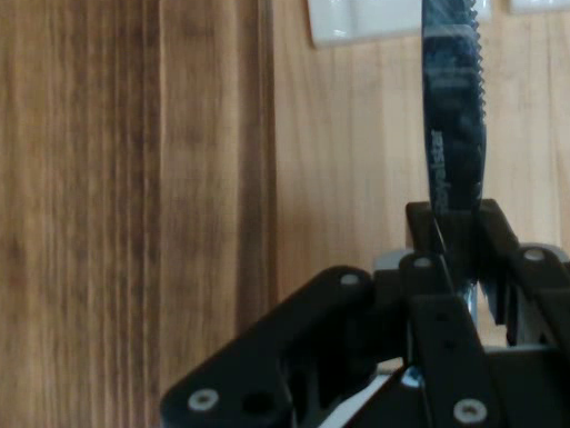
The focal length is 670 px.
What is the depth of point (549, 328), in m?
0.114
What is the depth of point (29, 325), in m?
0.304
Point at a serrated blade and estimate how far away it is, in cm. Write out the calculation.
Location: (453, 116)
Edges: (423, 54), (479, 51)
Apparent size = √((479 - 423)² + (54 - 51)²) = 56 px
Real size ≈ 1.4 cm
Depth = focal length · real size / apparent size = 670 · 1.4 / 56 = 16.7 cm
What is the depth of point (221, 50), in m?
0.299
